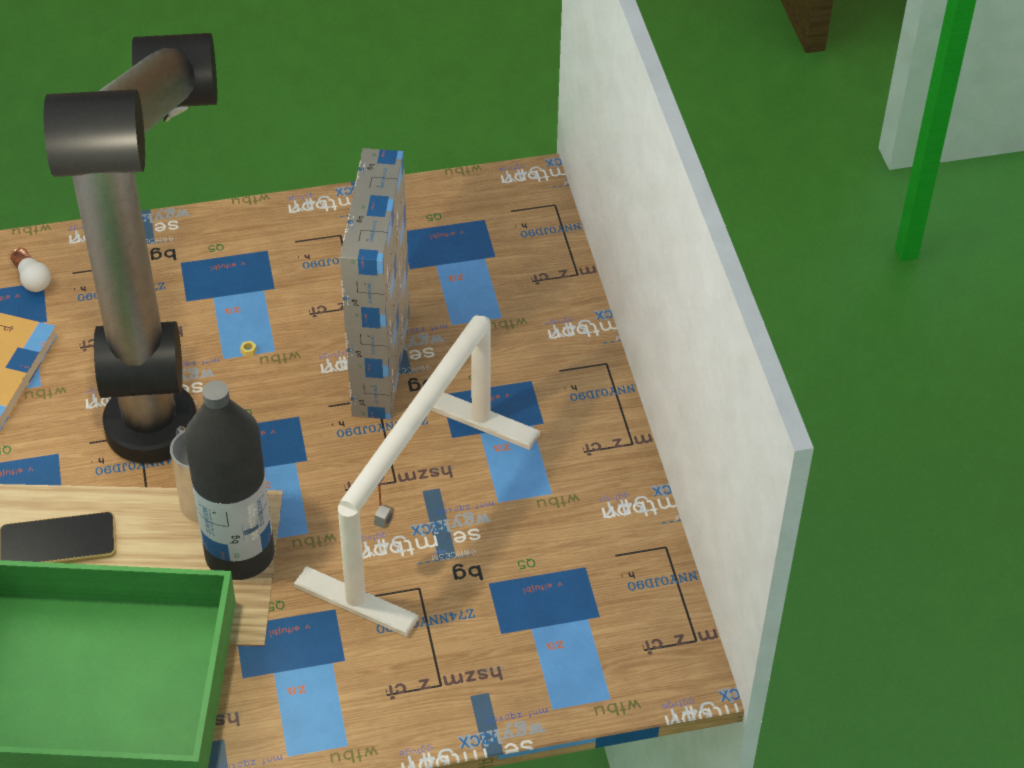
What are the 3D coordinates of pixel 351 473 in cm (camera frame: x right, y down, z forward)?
(-20.9, 11.7, 268.0)

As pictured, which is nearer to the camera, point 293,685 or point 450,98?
point 293,685

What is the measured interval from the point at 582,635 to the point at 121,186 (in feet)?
2.533

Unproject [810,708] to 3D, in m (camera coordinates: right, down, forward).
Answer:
(0.516, 0.561, 3.557)

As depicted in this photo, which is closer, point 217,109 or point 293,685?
point 293,685

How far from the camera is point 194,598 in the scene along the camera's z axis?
252.8cm

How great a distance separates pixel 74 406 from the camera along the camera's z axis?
275.0 centimetres

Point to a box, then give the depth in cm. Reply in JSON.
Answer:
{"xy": [375, 282], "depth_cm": 254.3}

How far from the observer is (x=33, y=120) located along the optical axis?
14.867ft

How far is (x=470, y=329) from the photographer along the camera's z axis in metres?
2.570

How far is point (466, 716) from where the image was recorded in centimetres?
244.0

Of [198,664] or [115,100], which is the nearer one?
[115,100]

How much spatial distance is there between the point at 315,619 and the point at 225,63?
2.400 meters

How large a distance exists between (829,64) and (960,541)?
4.441 ft

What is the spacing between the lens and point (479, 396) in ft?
8.800

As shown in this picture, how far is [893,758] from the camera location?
11.463 ft

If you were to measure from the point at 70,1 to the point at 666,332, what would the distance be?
269.2 centimetres

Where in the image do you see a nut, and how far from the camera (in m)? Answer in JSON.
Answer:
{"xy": [384, 516], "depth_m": 2.488}

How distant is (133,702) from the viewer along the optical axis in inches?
96.12
